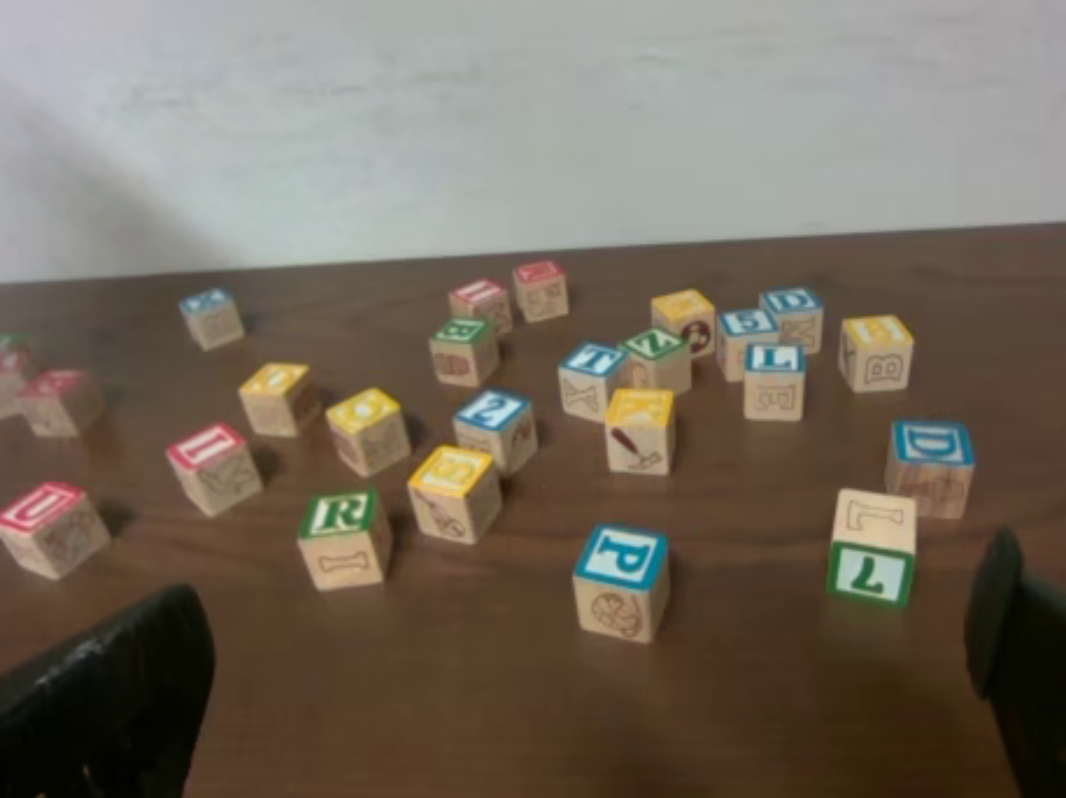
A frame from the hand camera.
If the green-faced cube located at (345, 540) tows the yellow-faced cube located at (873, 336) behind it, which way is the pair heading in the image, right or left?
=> left
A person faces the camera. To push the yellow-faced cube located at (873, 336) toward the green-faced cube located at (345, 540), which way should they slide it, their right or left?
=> right
